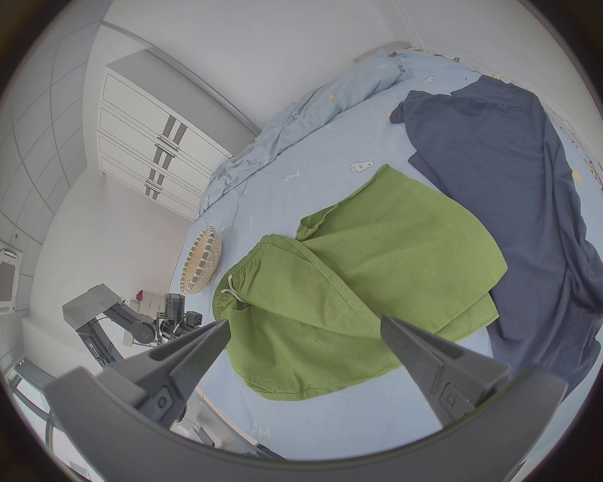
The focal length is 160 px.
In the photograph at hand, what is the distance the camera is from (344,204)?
0.297 metres

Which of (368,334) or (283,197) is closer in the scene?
(368,334)

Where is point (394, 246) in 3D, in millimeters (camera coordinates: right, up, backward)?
(128, -7, -204)

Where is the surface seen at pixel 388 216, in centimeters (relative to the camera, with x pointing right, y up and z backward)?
(12.9, 3.6, -22.2)

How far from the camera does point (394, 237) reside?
206 mm

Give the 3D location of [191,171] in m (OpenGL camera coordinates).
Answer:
(-1.115, 0.710, -1.386)

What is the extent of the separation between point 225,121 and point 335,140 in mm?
1409

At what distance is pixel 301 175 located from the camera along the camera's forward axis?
17.66 inches

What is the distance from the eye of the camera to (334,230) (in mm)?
282

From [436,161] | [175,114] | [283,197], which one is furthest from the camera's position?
[175,114]

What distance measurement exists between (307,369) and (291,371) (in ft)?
0.093

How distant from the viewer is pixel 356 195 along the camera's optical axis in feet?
0.956

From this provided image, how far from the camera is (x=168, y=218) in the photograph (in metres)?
2.066

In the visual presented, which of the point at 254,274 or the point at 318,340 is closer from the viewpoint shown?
the point at 318,340

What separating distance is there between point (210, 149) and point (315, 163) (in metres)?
1.252

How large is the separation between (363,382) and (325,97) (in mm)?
796

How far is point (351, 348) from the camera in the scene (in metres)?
0.186

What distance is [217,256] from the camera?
0.507 m

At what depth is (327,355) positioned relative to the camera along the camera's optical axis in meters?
0.199

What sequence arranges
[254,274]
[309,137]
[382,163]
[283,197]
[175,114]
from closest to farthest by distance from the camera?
[382,163] < [254,274] < [283,197] < [309,137] < [175,114]

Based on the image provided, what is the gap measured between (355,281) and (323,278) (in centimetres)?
4.7

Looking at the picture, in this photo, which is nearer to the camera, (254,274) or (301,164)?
(254,274)

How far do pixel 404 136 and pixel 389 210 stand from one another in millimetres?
207
